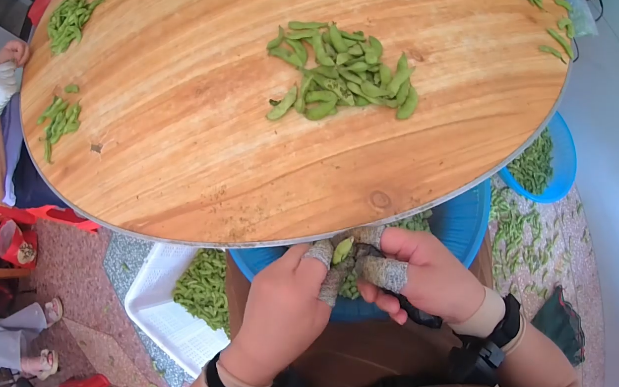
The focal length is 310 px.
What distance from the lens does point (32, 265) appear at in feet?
3.799

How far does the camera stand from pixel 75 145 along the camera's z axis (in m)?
0.347

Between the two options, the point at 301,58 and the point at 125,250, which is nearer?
the point at 301,58

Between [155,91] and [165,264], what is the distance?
2.163ft

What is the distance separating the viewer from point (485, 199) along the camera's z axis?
41.0 centimetres

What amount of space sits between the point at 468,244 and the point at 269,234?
299 millimetres

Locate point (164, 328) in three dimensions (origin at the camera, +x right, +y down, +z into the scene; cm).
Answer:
(-43.7, 40.3, 78.2)

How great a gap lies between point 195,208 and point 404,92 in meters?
0.251

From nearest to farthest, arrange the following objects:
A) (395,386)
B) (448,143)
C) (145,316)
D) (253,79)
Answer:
(395,386), (448,143), (253,79), (145,316)

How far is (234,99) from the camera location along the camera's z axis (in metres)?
0.329

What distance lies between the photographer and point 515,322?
0.700ft

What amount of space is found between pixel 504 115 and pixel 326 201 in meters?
0.235

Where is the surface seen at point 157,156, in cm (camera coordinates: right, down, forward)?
(-17.8, -4.7, 32.7)

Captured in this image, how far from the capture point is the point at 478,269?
1.493 feet

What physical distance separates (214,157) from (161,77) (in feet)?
0.489

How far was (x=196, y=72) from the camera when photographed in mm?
341

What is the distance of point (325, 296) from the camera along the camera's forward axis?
0.255m

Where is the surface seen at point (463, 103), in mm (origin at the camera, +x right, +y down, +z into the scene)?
(172, -103, 301)

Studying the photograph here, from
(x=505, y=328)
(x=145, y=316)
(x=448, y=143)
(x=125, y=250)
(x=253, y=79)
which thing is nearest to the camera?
(x=505, y=328)

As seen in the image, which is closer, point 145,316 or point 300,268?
point 300,268

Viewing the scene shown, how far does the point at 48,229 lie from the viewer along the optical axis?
1193 mm

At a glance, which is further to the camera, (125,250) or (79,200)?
(125,250)

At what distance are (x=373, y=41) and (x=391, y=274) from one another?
0.253 m
